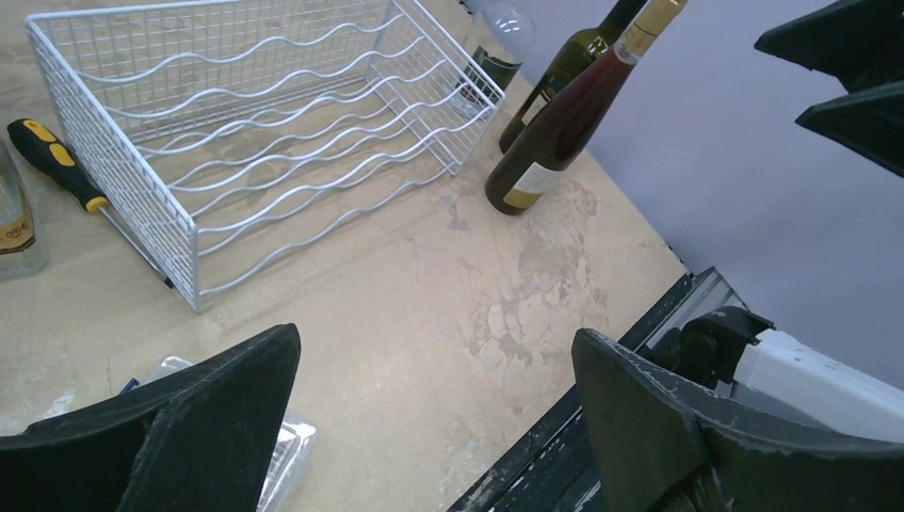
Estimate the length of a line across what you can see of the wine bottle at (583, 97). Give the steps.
Actual size: about 5.3 cm
Endpoints: (569, 85), (604, 115)
Size in the image = sqrt((604 - 569)^2 + (115 - 85)^2) = 46 px
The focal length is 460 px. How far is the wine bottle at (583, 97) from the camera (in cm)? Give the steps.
Distance from the camera = focal length * actual size / size in the image = 460 * 5.3 / 46 = 53.0 cm
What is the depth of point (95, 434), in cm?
6.5
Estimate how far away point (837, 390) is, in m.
0.426
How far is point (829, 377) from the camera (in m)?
0.433
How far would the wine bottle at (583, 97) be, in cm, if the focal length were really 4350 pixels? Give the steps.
Distance from the camera = focal length * actual size / size in the image = 4350 * 5.3 / 46 = 501.2 cm
